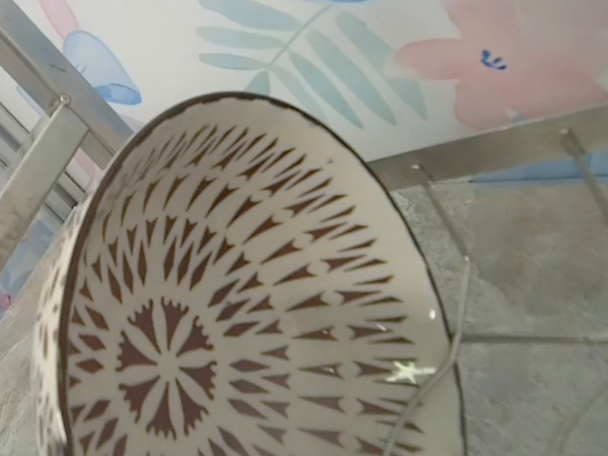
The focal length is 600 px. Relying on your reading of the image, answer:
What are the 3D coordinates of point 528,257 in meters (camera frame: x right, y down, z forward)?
(0.071, 0.008, 0.253)

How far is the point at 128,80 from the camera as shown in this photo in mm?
362

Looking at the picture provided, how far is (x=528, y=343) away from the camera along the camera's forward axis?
0.764 ft

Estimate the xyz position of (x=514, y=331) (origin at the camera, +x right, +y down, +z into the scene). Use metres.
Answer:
(0.061, 0.030, 0.238)

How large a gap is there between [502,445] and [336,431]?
0.205 feet

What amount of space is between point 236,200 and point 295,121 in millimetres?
25

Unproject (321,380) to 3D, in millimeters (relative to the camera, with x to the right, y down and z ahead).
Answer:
(2, 38, 179)

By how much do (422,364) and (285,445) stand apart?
0.042m

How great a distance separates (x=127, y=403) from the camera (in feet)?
0.484

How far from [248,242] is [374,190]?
0.036 m

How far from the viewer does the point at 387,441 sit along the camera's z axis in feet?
0.561

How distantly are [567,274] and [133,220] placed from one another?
15.3 centimetres

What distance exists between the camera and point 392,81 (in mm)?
284

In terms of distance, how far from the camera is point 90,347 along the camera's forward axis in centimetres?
13.7

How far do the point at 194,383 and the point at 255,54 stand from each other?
18.1cm

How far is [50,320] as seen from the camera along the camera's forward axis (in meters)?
0.100

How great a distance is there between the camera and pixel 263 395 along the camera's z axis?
17.3cm

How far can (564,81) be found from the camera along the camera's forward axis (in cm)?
25.5
